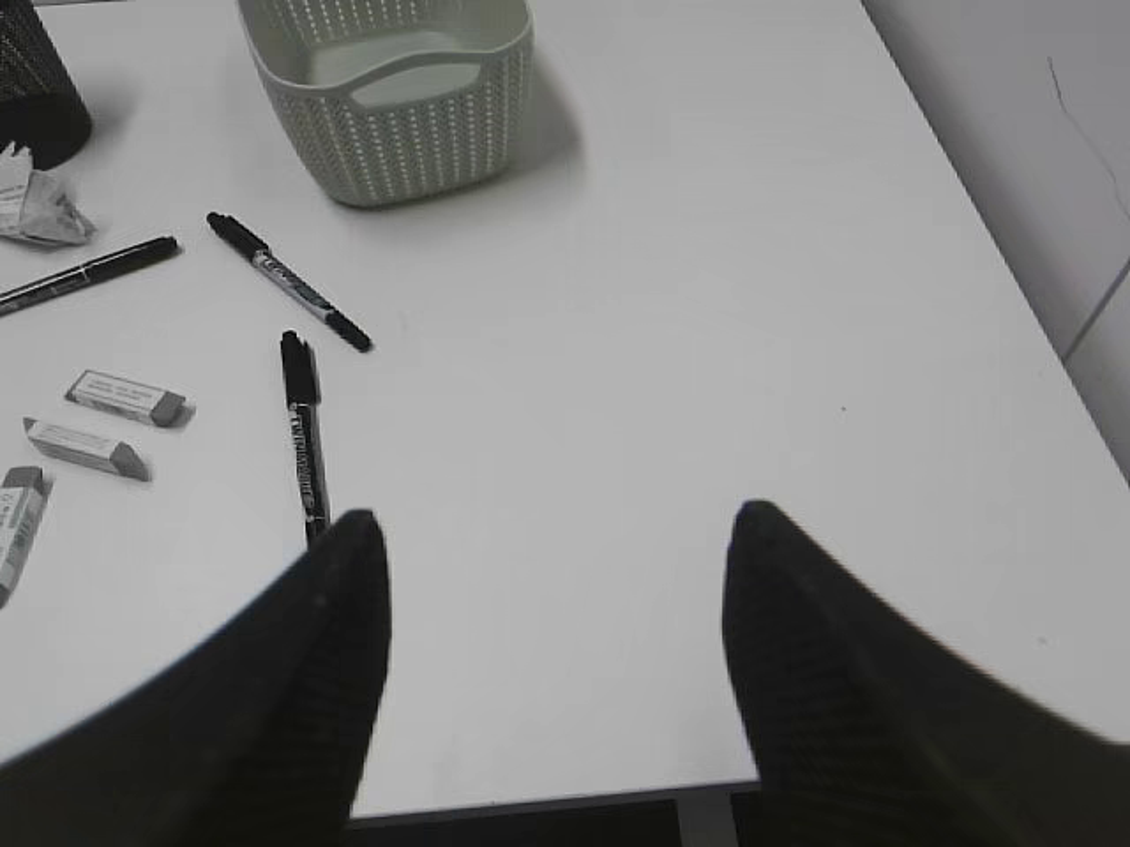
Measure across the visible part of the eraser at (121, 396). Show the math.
Actual size ≈ 5.6 cm
Opposite edges: (74, 384), (180, 412)
Apparent size = √((180 − 74)² + (412 − 384)²) = 110 px
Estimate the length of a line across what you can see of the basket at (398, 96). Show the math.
Actual size ≈ 13.5 cm
Opposite edges: (272, 103), (525, 103)
Apparent size = 525 − 272 = 253 px
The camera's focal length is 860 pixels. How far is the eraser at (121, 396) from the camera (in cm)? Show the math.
Distance from the camera = focal length × actual size ÷ apparent size = 860 × 5.6 ÷ 110 = 43.8 cm
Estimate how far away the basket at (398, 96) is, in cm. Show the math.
Distance from the camera = focal length × actual size ÷ apparent size = 860 × 13.5 ÷ 253 = 45.9 cm
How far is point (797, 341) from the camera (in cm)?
44.6
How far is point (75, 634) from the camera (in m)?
0.36
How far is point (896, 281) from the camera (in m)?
0.47
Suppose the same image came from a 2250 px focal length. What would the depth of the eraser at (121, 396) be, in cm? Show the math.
Distance from the camera = focal length × actual size ÷ apparent size = 2250 × 5.6 ÷ 110 = 114.5 cm
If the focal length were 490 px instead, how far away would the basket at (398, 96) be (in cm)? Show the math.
Distance from the camera = focal length × actual size ÷ apparent size = 490 × 13.5 ÷ 253 = 26.1 cm
